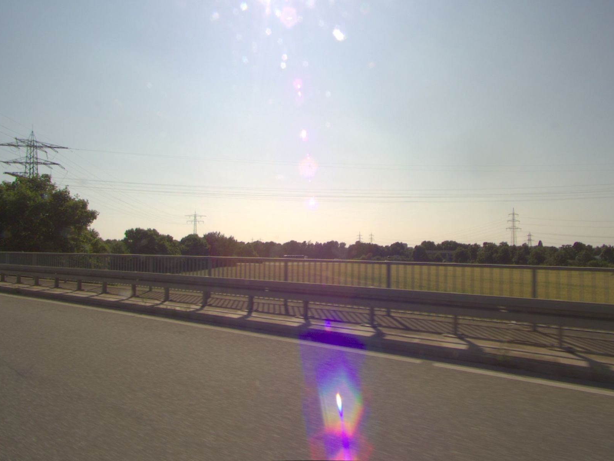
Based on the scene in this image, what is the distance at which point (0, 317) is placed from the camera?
7.59 m

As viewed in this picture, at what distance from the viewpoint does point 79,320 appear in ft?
23.8

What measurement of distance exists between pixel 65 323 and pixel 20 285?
723 cm

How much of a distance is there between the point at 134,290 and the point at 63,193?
1940cm

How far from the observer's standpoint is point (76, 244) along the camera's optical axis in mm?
29486

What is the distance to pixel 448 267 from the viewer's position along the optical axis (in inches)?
255

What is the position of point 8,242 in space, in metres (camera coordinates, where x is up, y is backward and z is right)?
(-0.74, -23.20, -18.02)

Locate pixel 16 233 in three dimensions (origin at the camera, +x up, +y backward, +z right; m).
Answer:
(-0.18, -22.40, -16.93)

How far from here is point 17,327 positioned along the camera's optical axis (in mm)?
6772

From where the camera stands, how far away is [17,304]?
9.24 meters

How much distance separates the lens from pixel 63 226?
24934 mm

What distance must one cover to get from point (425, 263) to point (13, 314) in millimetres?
8367

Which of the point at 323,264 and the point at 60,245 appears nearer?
the point at 323,264

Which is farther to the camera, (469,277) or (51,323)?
(51,323)

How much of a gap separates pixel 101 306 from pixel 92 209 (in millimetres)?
21031

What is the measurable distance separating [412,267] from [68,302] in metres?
8.31

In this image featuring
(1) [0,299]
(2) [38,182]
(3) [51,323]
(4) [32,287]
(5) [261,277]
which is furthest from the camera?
(2) [38,182]

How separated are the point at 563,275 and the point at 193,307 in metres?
6.78

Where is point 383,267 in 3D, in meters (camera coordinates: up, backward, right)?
(-0.68, -7.18, 1.47)

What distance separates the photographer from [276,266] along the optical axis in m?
8.40

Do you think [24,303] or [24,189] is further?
[24,189]

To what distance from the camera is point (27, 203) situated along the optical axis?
23.2 meters

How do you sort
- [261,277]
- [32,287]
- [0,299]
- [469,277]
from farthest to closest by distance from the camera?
[32,287], [0,299], [261,277], [469,277]
